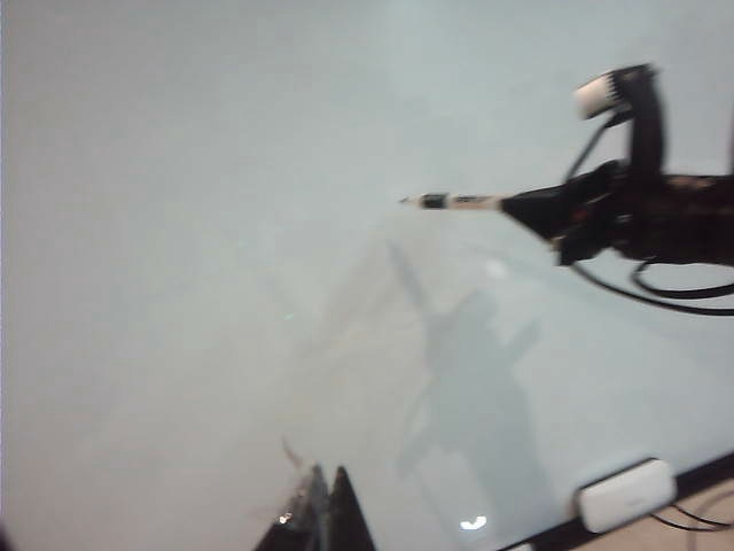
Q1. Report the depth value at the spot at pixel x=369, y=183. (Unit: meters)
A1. 0.551 m.

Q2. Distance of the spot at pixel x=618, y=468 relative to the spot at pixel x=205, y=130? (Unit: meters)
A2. 0.661 m.

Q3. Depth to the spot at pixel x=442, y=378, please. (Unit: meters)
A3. 0.620 m.

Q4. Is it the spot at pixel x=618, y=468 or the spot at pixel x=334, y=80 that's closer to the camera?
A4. The spot at pixel x=334, y=80.

